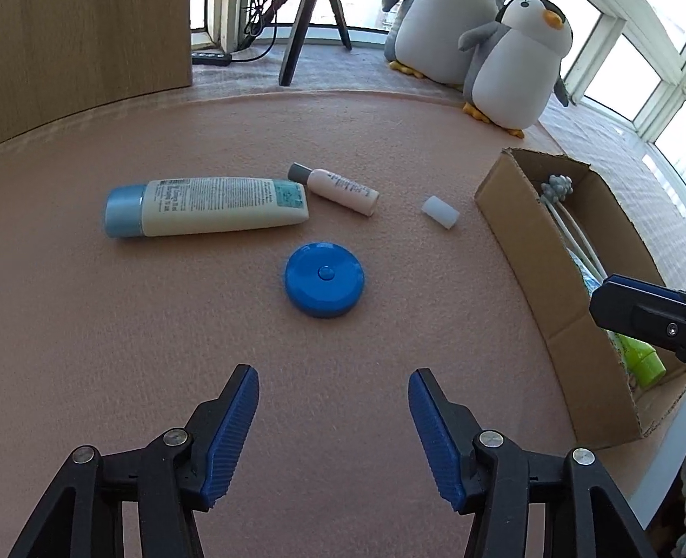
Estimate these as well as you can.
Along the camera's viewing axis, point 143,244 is 20 centimeters out.
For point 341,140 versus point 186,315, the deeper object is point 341,140.
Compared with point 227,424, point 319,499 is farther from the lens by 7 centimeters.
